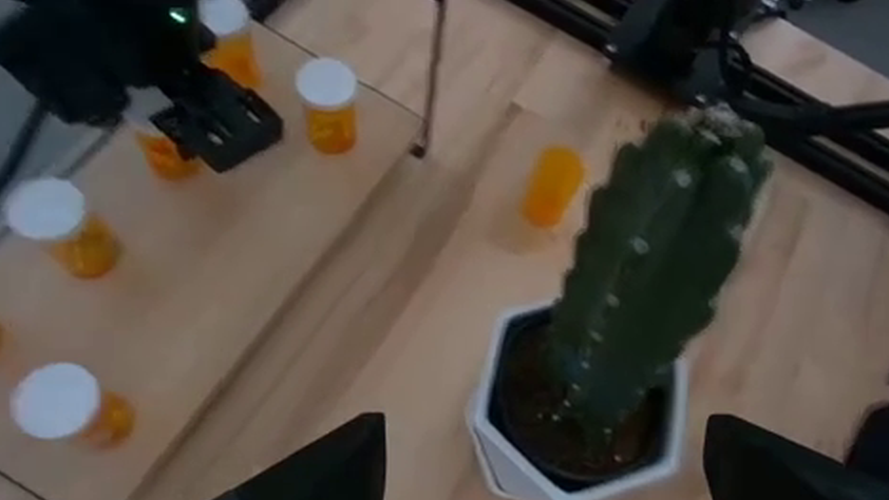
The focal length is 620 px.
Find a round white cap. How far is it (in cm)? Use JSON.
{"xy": [54, 400], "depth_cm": 35.4}
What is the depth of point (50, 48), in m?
0.310
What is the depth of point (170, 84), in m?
0.374
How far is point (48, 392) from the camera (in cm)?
35.4
